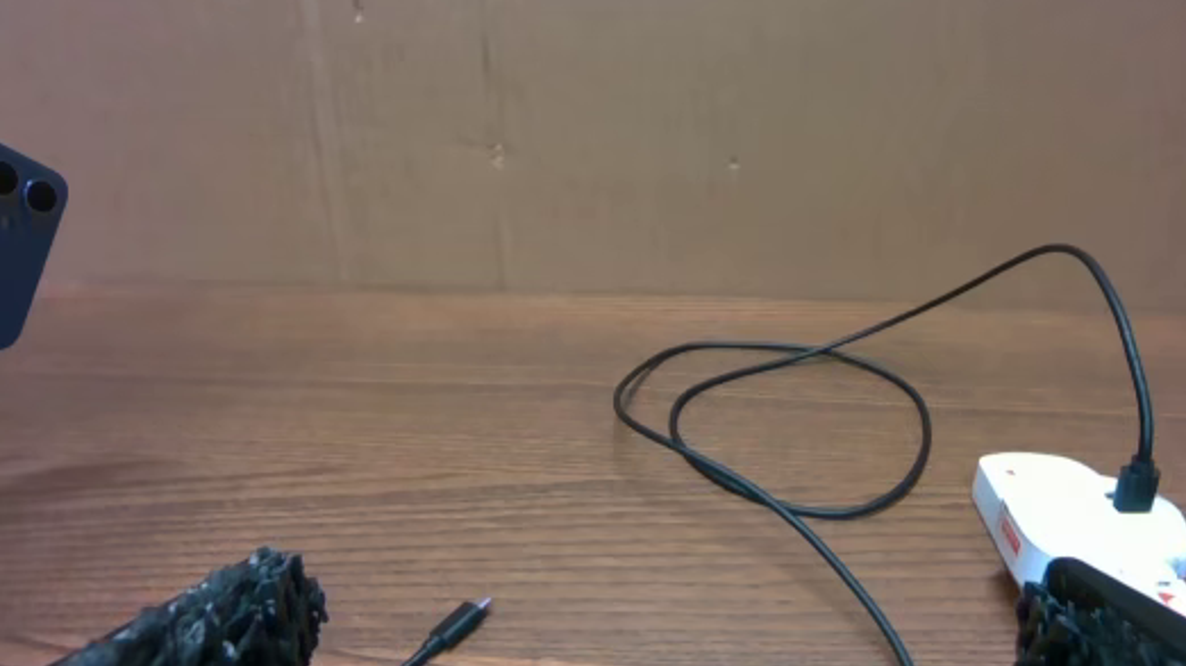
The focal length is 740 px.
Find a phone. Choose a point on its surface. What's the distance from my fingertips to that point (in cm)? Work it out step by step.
Where the fingertips would meet: pixel (678, 593), depth ≈ 9.5 cm
Phone: pixel (12, 189), depth ≈ 28.4 cm
Ahead = object depth - fingertip depth = 28.4 - 9.5 = 18.9 cm
Right of the fingertips ≈ -26.0 cm
Down from the fingertips ≈ -8.6 cm
Straight-line distance = √(ahead² + right² + down²) = √(18.9² + (-26.0)² + (-8.6)²) = 33.3 cm
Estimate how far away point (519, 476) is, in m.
0.409
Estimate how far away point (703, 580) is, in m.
0.340
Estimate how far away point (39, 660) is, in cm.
29.7
